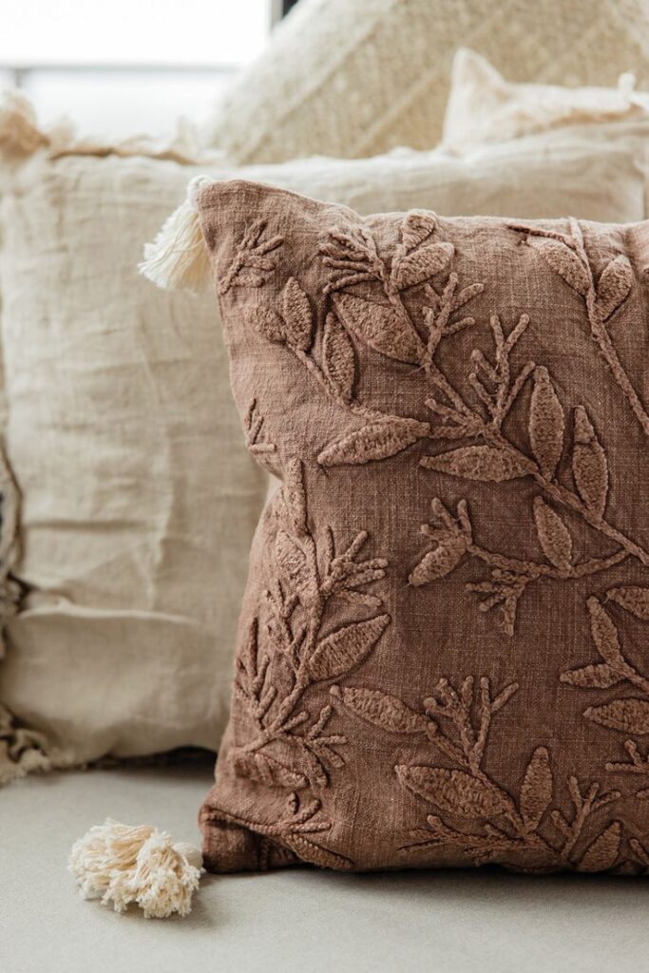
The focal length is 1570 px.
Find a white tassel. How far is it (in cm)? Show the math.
Position in the image: (136, 868)
Endpoints: (70, 853), (198, 884)
Size in pixels = √((198 − 70)² + (884 − 853)²) = 132 px
Real size ≈ 8.2 cm
Distance = focal length × real size / size in pixels = 1570 × 8.2 / 132 = 97.5 cm
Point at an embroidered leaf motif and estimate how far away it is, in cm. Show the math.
Position in the image: (455, 791)
Endpoints: (396, 772), (511, 810)
Size in pixels = √((511 − 396)² + (810 − 772)²) = 121 px
Real size ≈ 7.4 cm
Distance = focal length × real size / size in pixels = 1570 × 7.4 / 121 = 96.0 cm
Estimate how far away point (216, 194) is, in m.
1.003
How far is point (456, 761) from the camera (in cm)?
96.4
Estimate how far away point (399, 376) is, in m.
0.969
